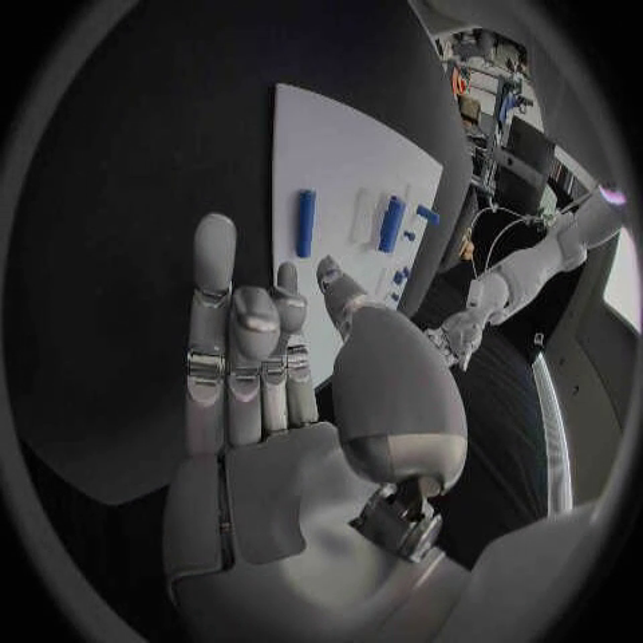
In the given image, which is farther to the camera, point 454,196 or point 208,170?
point 454,196

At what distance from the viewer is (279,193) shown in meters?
0.134

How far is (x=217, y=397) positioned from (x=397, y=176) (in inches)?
11.06

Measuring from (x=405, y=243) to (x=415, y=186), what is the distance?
9.1 centimetres

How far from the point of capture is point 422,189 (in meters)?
0.265

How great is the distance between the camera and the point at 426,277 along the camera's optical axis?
61.1 cm

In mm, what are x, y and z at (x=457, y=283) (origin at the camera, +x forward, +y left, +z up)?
(2412, -2316, 490)

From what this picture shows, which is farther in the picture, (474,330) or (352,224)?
(474,330)

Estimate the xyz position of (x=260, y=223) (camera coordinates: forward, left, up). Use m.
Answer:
(0.142, 0.048, 0.067)

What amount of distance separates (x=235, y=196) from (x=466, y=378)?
5.533 ft

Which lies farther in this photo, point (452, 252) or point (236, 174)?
point (452, 252)

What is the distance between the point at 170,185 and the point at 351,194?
0.171 metres

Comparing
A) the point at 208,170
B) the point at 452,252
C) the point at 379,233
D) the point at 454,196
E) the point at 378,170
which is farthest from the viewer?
the point at 452,252

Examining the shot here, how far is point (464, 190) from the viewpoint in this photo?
0.473 meters

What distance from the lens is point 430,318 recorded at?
153.8 centimetres

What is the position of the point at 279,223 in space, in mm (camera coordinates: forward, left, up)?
(148, 33, 69)

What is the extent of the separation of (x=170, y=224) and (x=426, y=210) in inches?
14.10

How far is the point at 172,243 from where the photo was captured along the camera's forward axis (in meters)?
0.102

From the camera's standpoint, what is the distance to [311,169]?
13.9cm

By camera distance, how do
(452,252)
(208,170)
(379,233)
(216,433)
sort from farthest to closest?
1. (452,252)
2. (379,233)
3. (208,170)
4. (216,433)

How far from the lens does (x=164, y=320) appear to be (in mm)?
122

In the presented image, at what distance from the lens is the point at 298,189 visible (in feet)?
0.465

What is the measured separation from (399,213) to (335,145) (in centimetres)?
11.1
